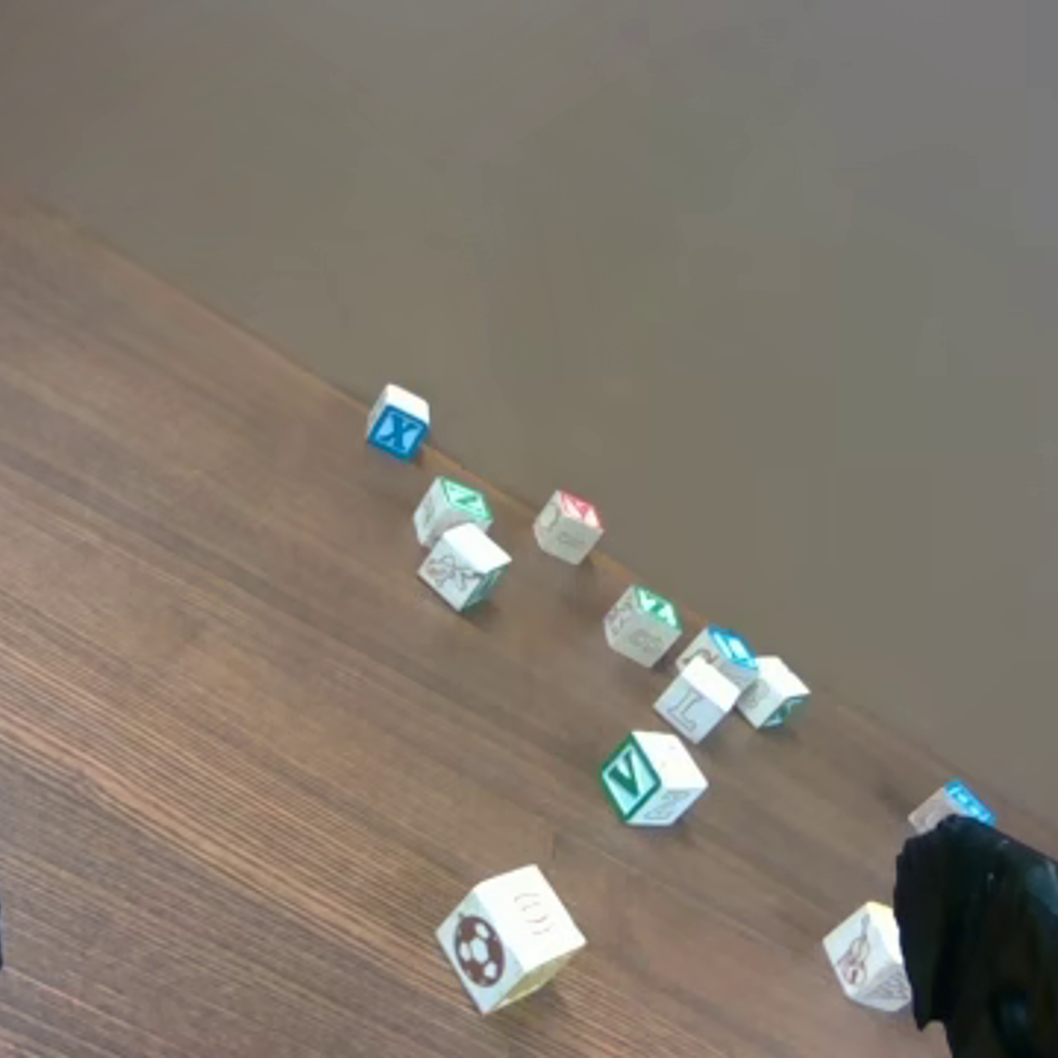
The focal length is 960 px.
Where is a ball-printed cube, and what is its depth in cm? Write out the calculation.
Position in the image: (509, 938)
Endpoints: (457, 969), (561, 903)
Apparent size = sqrt((561 - 457)^2 + (969 - 903)^2) = 123 px
True size ≈ 3.9 cm
Depth = focal length * true size / apparent size = 960 * 3.9 / 123 = 30.4 cm
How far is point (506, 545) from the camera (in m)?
0.570
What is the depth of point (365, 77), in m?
0.540
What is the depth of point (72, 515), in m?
0.380
